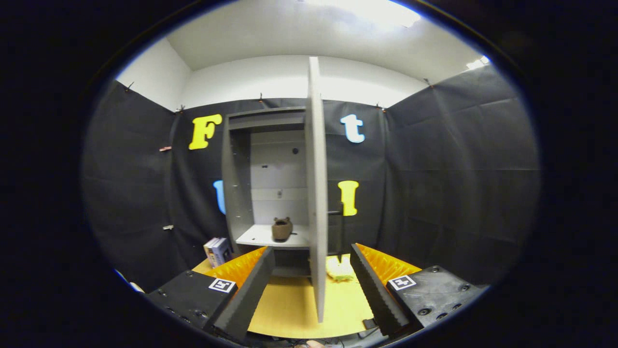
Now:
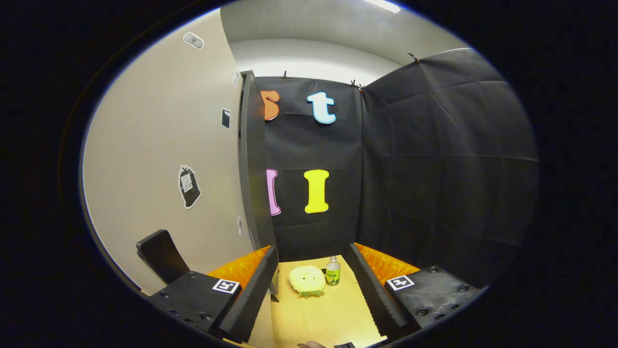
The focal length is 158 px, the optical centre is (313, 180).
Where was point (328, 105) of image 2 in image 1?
[358, 126]
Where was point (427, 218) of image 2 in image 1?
[435, 219]
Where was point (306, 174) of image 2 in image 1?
[340, 184]
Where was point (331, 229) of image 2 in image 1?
[359, 229]
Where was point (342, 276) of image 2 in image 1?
hidden
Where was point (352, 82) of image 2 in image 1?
[376, 103]
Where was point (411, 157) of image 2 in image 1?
[424, 171]
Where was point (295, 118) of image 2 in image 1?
[331, 138]
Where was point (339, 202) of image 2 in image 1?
[366, 208]
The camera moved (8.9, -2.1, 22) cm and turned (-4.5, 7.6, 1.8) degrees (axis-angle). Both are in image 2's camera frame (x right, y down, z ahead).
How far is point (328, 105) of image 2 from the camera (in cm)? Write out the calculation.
In image 1: (358, 126)
Lens distortion: too large to triangulate
Depth: about 100.3 cm
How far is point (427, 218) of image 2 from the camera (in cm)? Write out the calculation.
In image 1: (435, 219)
Lens distortion: too large to triangulate
Depth: about 60.5 cm
